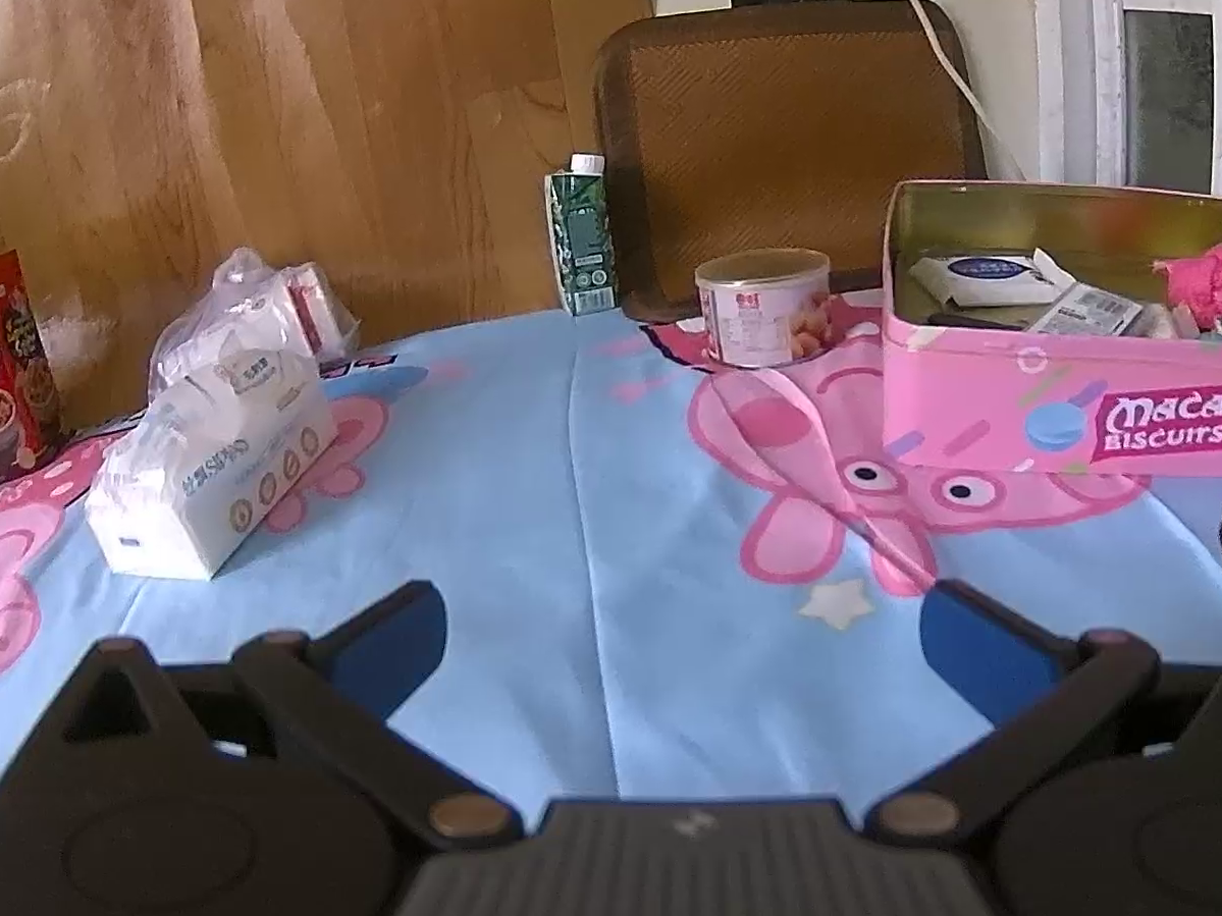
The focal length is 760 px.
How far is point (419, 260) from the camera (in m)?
0.63
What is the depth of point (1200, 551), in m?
0.25
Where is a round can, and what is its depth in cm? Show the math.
Pixel: (761, 307)
Opposite edges: (702, 315), (821, 302)
Apparent size = √((821 − 702)² + (315 − 302)²) = 120 px
True size ≈ 7.0 cm
Depth = focal length × true size / apparent size = 760 × 7.0 / 120 = 44.3 cm
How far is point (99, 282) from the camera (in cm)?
56.2
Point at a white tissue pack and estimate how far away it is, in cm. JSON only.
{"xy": [206, 465], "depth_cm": 30.7}
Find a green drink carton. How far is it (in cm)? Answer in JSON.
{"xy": [583, 240], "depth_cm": 59.2}
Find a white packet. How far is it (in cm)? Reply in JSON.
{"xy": [980, 276], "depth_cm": 49.4}
